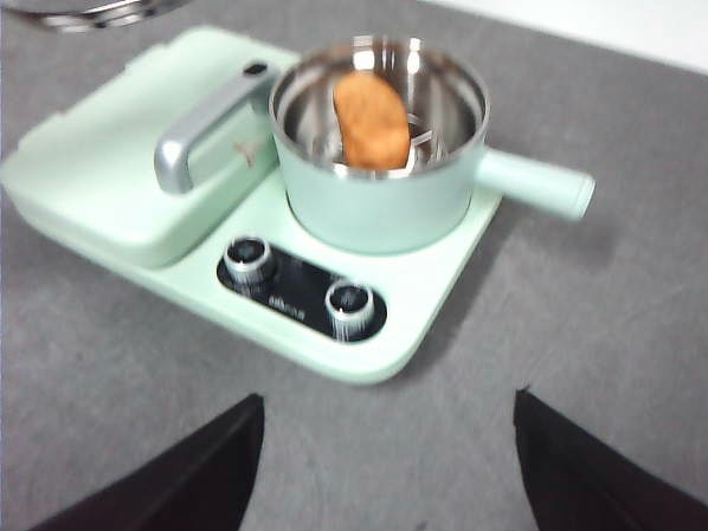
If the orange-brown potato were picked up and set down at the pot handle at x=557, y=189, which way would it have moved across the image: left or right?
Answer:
right
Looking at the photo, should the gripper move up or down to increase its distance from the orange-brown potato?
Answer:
down
